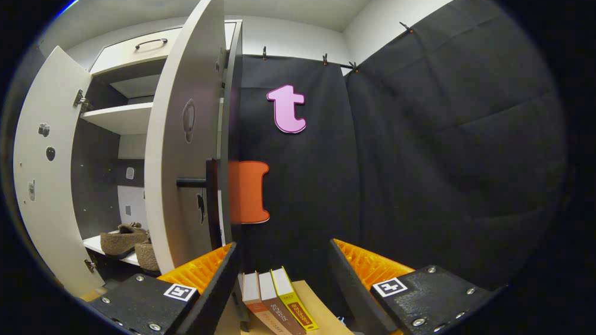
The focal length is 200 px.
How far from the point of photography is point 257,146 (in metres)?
0.84

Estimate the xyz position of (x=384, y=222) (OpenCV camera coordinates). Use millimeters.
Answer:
(424, 308, 829)

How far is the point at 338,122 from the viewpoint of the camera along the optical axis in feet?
3.12

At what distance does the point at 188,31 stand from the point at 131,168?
2.240 feet

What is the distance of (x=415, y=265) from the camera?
62.9 cm

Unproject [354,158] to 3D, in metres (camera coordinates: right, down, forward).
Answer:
(0.287, -0.050, 0.941)

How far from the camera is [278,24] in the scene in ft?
4.28

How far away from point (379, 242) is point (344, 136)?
2.101 ft

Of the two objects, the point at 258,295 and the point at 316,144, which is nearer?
the point at 258,295

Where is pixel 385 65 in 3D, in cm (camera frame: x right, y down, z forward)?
(47.5, -58.4, 79.0)

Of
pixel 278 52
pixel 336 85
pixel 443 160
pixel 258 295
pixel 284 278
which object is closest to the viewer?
pixel 258 295

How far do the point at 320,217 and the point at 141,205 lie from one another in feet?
2.53

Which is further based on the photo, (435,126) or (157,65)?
(435,126)

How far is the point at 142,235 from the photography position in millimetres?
420

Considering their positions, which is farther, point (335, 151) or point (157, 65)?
point (335, 151)

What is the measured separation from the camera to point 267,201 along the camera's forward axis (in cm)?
82.0

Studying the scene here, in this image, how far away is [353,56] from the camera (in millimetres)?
1424

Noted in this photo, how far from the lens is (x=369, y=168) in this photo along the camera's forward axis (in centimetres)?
92.7

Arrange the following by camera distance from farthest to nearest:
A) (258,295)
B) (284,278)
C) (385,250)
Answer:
(385,250) > (284,278) > (258,295)

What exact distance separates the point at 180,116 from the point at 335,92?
3.217ft

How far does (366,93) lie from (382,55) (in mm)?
273

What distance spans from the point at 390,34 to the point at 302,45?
0.78 meters

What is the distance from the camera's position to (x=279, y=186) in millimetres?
839
